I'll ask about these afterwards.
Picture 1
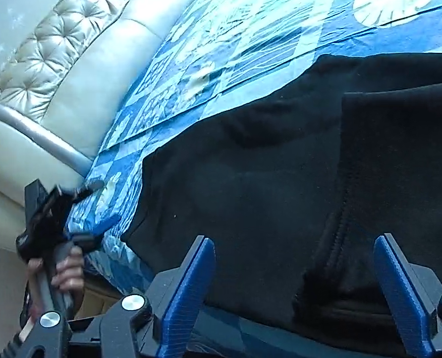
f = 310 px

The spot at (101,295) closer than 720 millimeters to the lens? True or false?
false

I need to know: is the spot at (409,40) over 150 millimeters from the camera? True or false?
true

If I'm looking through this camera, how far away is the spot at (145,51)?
1180 millimeters

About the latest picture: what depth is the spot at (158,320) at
79 millimeters

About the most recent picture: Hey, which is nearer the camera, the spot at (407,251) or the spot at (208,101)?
the spot at (407,251)

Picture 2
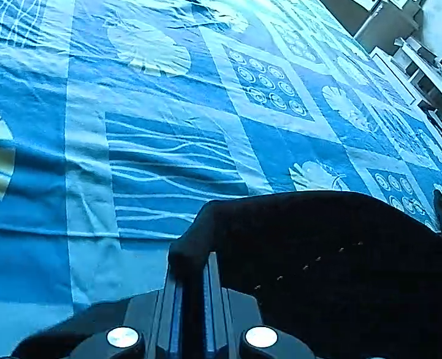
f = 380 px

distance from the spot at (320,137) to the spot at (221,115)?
196 millimeters

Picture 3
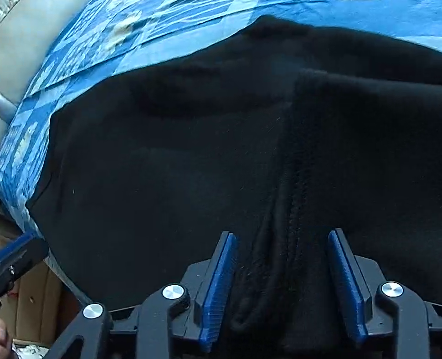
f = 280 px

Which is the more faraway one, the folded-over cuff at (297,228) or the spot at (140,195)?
the spot at (140,195)

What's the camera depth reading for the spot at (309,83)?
117 millimeters

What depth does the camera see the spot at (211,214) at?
144 millimeters

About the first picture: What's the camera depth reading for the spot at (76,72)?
1051 millimeters

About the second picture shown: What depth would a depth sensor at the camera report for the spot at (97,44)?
433 millimeters

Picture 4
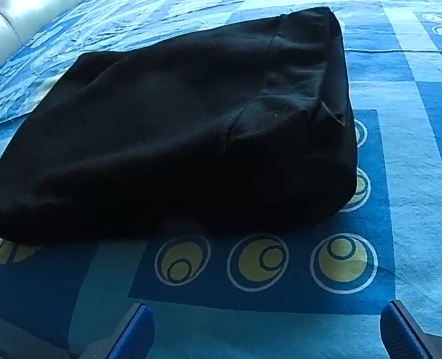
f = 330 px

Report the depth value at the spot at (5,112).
533 millimeters

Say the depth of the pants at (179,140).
168 millimeters

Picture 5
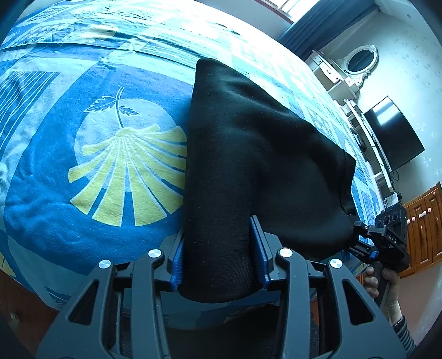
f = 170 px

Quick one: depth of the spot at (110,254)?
92 millimeters

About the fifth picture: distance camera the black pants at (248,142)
129 millimeters

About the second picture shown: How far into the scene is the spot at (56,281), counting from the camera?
228 millimeters

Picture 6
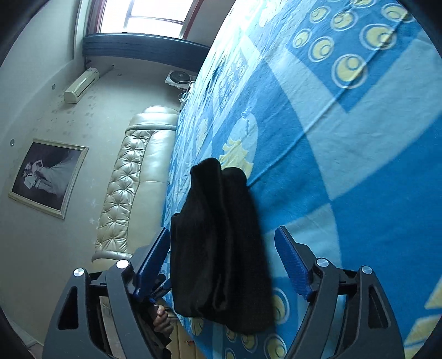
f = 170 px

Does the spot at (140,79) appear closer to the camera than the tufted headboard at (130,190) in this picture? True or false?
false

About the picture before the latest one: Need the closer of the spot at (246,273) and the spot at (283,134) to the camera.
the spot at (246,273)

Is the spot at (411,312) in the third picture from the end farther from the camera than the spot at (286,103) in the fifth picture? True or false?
false

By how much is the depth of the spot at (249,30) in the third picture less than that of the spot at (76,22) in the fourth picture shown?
761 millimeters

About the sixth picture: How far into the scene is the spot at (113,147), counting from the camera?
1581 millimeters

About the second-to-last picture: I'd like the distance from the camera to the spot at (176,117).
174 millimeters

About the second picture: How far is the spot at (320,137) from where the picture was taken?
583 millimeters

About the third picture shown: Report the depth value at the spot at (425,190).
91 millimeters

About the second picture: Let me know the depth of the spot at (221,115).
468 millimeters

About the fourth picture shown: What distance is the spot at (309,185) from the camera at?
148 millimeters

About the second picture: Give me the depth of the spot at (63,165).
291 millimeters

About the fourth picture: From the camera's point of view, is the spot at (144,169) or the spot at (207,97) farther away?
the spot at (207,97)

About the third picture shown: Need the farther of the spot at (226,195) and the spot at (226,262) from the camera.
the spot at (226,195)

